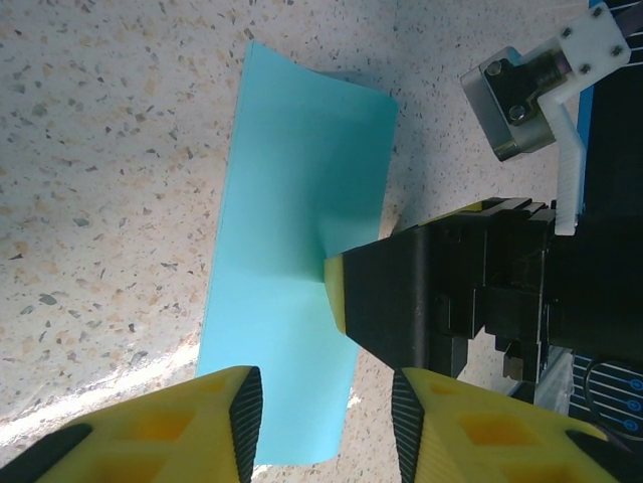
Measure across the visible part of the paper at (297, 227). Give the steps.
Physical size ≈ 19.6 cm
Opposite edges: (261, 462), (322, 76)
Size in pixels = √((322 - 261)² + (462 - 76)²) = 391 px
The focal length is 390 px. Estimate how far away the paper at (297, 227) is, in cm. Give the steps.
Depth = focal length · physical size / size in pixels = 390 · 19.6 / 391 = 19.5 cm
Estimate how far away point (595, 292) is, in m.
0.14
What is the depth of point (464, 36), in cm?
27.7
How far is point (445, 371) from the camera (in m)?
0.15
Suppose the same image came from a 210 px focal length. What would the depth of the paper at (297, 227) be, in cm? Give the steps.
Depth = focal length · physical size / size in pixels = 210 · 19.6 / 391 = 10.5 cm
